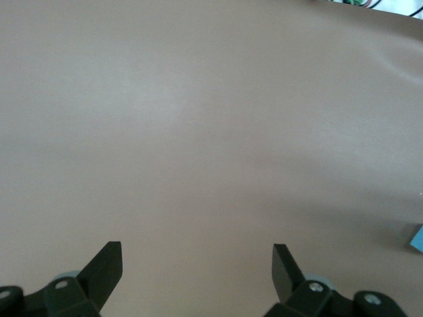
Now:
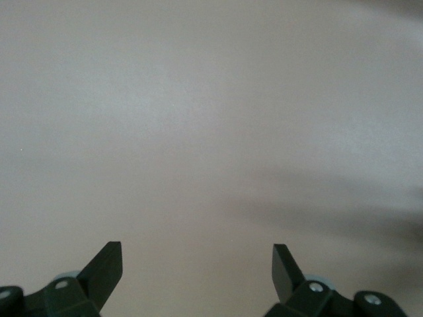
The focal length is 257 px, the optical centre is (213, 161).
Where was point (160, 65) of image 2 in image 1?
[123, 67]
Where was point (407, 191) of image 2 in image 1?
[358, 193]
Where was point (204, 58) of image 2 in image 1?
[165, 62]
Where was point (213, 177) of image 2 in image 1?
[173, 177]
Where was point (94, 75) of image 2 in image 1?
[59, 77]
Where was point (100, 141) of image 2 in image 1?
[66, 141]
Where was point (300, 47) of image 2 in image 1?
[258, 52]
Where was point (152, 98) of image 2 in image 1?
[115, 100]
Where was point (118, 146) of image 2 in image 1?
[83, 146]
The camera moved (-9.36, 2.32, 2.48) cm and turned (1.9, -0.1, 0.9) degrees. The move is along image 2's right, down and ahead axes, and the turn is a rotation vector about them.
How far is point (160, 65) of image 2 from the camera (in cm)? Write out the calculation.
In image 1: (123, 67)
Lens distortion: small
With the camera's turn undone = (123, 67) rotated by (-1.9, 0.1, -0.9) degrees = (123, 78)
Parallax in x = 123 − 160 = -37 px
Pixels from centre = 123 − 213 = -90 px
Depth = (focal length × move right − pixels from centre × move ahead) / parallax = (257 × (-9.36) − (-90) × 2.48) / (-37) = (-2405.52 − (-223.2)) / (-37) = -2182.32 / (-37) = 59.0 cm
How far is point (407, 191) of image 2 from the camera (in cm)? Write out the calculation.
In image 1: (358, 193)
Lens distortion: small
With the camera's turn undone = (358, 193) rotated by (-1.9, 0.1, -0.9) degrees = (360, 199)
Parallax in x = 360 − 407 = -47 px
Pixels from centre = 360 − 213 = 147 px
Depth = (focal length × move right − pixels from centre × move ahead) / parallax = (257 × (-9.36) − 147 × 2.48) / (-47) = (-2405.52 − 364.56) / (-47) = -2770.08 / (-47) = 58.9 cm
